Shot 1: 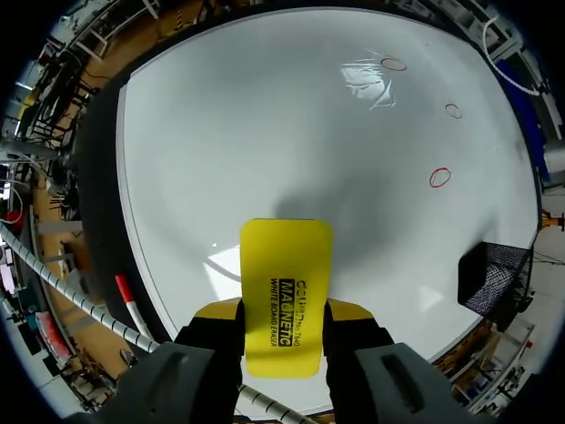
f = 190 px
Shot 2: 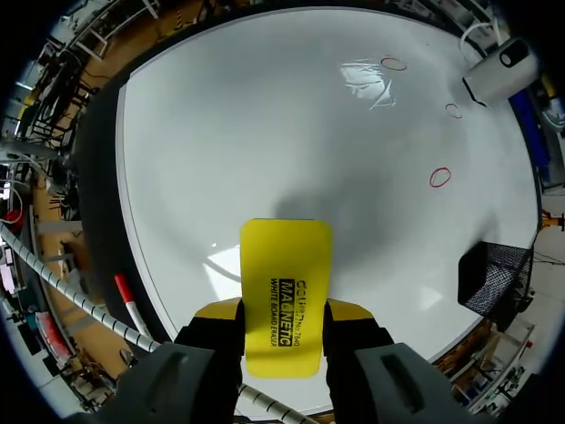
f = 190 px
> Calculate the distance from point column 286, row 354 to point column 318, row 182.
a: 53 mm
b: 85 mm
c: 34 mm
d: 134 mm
d
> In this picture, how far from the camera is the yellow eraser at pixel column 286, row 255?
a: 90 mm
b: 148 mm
a
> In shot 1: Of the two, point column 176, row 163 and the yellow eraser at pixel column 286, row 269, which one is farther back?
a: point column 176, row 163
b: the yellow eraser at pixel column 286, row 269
a
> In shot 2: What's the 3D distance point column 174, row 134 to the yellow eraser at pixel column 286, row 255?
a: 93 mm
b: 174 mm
b
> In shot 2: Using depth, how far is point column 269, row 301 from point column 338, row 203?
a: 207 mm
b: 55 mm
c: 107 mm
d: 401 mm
c
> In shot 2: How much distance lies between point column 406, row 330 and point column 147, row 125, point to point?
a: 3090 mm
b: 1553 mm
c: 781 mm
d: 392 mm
d
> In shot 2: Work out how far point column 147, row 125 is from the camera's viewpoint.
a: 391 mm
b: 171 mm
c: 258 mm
b
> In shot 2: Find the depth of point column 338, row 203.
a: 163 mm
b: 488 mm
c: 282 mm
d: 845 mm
a
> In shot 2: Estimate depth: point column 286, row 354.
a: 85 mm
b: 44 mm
a
